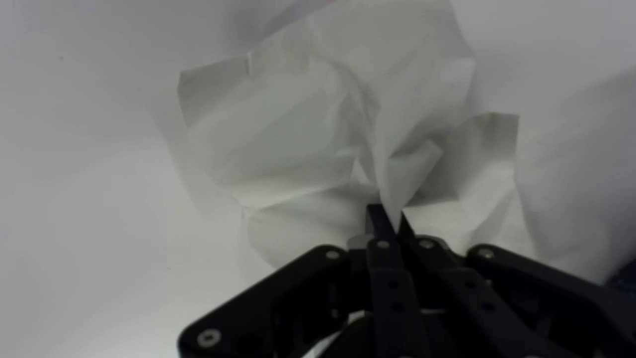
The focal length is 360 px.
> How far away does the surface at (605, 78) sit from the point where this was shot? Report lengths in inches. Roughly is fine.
6 inches
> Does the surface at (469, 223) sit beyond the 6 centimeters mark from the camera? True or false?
true
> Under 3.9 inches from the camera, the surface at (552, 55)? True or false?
false
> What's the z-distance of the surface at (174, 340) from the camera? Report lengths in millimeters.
208 millimeters
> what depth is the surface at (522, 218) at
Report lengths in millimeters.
167 millimeters
